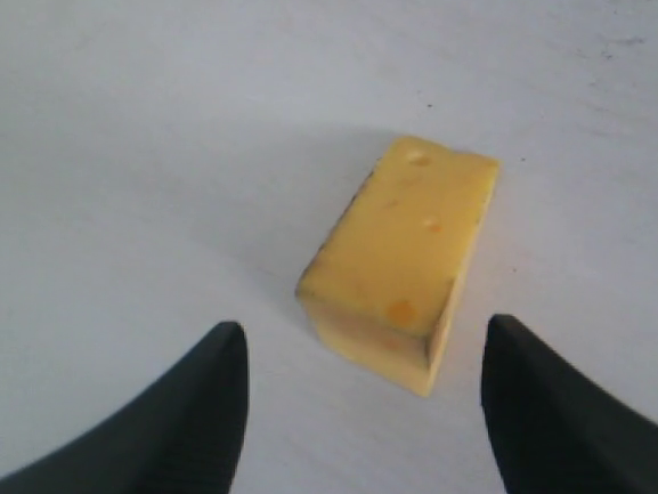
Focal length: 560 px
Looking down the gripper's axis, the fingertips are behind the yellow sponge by 17mm.
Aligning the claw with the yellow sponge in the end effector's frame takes 9mm to the right and 15mm up.
